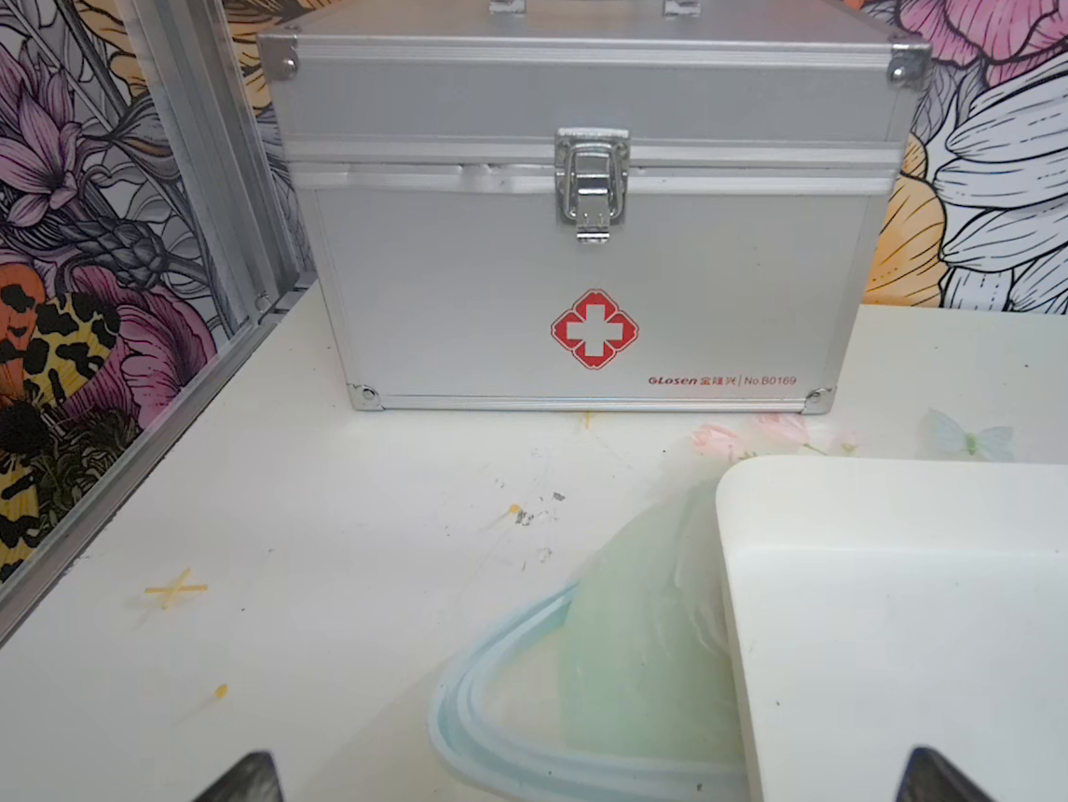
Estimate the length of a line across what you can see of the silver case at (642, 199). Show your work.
Physical span ≈ 24.3 cm
Edge pixels: (299, 197), (886, 202)
Span in the image = √((886 − 299)² + (202 − 197)²) = 587 px
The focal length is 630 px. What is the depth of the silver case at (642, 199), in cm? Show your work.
Depth = focal length × physical span ÷ span in the image = 630 × 24.3 ÷ 587 = 26.1 cm
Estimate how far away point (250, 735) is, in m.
0.203
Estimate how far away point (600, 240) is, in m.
0.267
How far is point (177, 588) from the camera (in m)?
0.244
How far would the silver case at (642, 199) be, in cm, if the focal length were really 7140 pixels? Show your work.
Depth = focal length × physical span ÷ span in the image = 7140 × 24.3 ÷ 587 = 295.6 cm
